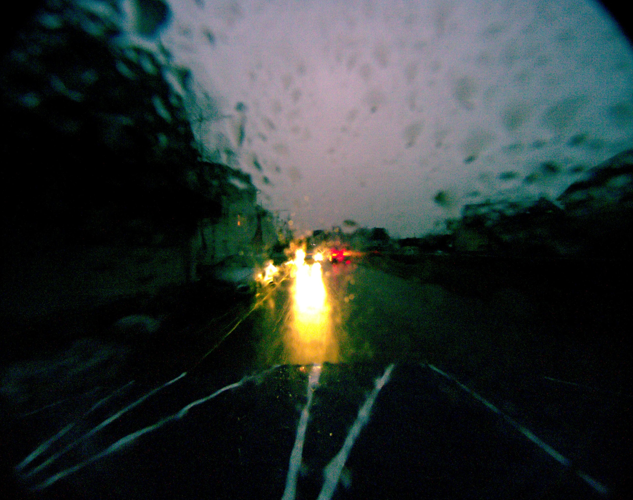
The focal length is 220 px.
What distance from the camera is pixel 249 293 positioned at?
6852 millimetres

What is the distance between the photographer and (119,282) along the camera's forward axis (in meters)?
6.48

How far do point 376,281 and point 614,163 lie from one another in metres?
25.8

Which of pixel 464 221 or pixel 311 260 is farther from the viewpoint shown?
pixel 464 221

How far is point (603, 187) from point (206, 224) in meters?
34.8

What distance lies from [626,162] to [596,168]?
96.8 inches

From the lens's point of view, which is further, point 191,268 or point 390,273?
point 390,273

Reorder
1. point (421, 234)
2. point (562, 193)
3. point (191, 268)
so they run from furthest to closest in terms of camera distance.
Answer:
point (421, 234)
point (562, 193)
point (191, 268)

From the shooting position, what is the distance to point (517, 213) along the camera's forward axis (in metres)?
42.4

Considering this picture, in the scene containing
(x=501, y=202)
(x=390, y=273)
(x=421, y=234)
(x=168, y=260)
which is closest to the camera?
(x=168, y=260)

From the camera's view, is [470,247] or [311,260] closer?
[311,260]

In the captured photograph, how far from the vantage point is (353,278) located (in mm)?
12648

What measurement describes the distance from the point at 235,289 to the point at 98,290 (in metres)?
3.40

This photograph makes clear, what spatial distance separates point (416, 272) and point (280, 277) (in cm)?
797

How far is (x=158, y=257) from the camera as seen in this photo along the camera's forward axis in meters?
8.12

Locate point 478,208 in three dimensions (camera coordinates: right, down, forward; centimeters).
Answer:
(3348, -927, 4646)

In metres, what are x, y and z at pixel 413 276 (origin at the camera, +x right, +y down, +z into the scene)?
(4.86, 1.23, 11.31)

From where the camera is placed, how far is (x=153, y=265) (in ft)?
25.8

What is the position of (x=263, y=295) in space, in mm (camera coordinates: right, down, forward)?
(-2111, 1657, 8575)

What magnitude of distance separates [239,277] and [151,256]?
3.53 metres

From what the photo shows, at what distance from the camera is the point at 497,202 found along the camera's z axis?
46668 millimetres

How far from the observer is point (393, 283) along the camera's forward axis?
10.5 meters

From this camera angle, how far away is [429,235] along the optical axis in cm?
3314
